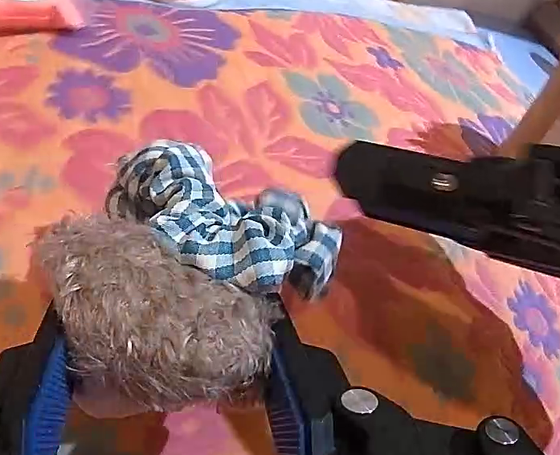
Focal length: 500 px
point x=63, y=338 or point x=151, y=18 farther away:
Point x=151, y=18
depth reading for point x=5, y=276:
14 centimeters
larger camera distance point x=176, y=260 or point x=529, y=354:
Point x=529, y=354
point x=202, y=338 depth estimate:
9 centimeters
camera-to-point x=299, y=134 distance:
25 centimeters
